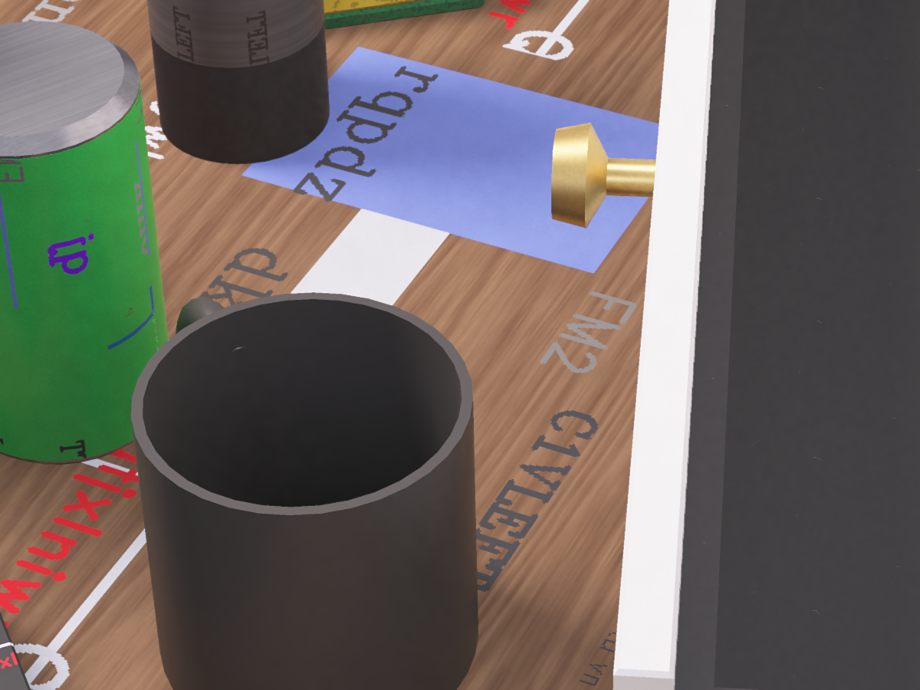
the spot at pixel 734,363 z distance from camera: 75.4 centimetres
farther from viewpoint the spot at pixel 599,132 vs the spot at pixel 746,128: the spot at pixel 599,132
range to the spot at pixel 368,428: 82.1 centimetres
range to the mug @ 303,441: 82.7 centimetres
